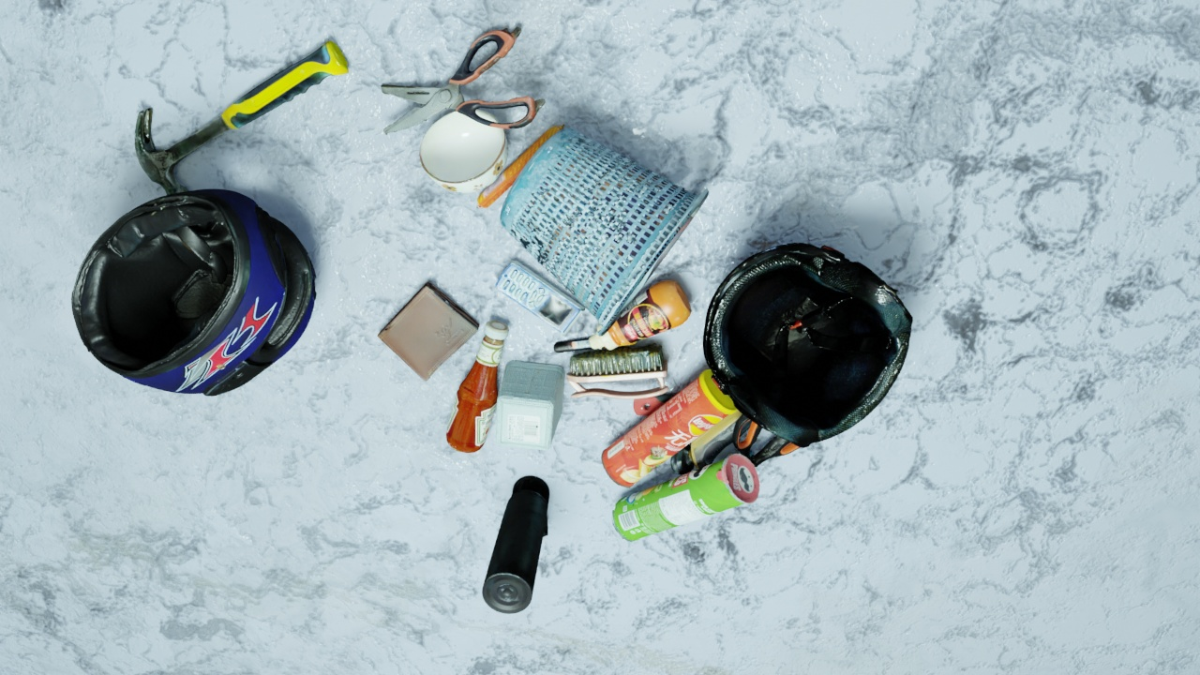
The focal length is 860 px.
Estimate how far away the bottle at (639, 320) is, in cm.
119.1
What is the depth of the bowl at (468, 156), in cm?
110.8
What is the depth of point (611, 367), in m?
1.196
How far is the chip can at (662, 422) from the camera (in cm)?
123.6
